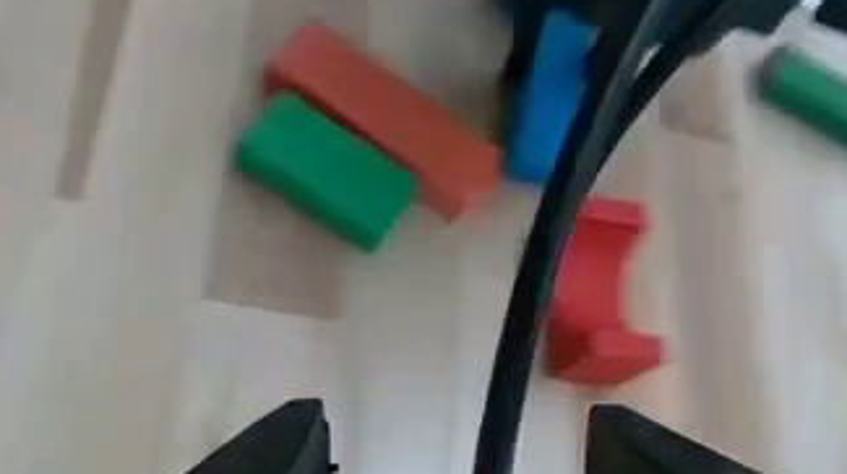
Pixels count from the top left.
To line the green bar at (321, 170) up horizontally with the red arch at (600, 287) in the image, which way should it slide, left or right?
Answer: right
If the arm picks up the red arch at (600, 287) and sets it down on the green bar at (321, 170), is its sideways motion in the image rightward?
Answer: no
